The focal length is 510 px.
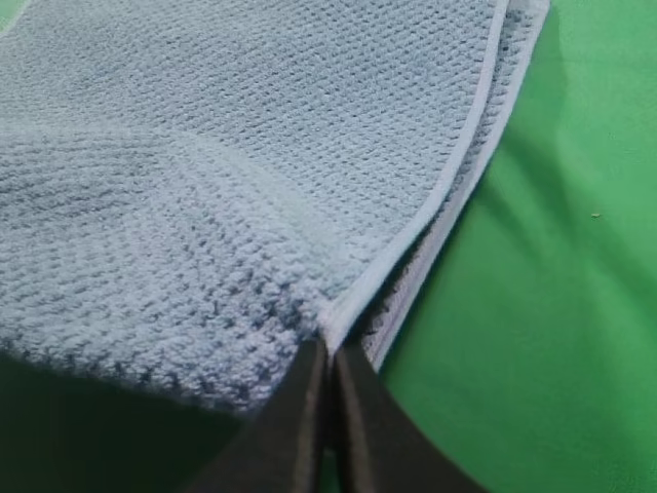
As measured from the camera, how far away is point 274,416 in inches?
3.38

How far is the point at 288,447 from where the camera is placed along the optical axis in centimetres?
7.7

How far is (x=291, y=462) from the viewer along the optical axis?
73mm

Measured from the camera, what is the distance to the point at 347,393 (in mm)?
95

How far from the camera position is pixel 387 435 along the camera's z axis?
0.080 metres

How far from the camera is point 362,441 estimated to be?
7.9 centimetres

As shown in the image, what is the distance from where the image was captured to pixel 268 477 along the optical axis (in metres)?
0.069

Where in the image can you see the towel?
(206,174)

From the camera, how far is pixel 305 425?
0.084 meters
